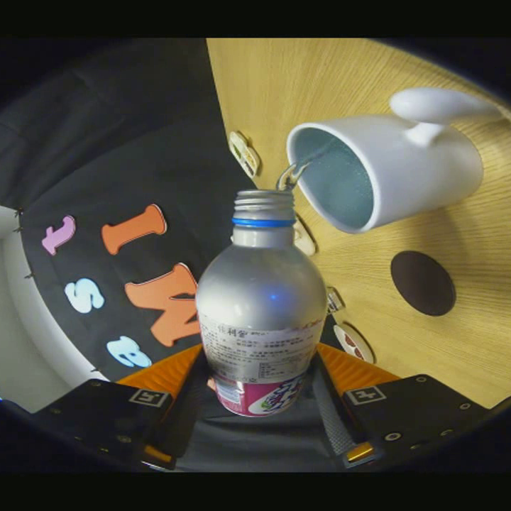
A crop window is centered on the white cup. To re-center it on the bottle at <262, 289>, which way should it slide, left or right?
Left.
Which is nearer the left edge of the frame, the white cup or the bottle at <262, 289>?
The bottle.
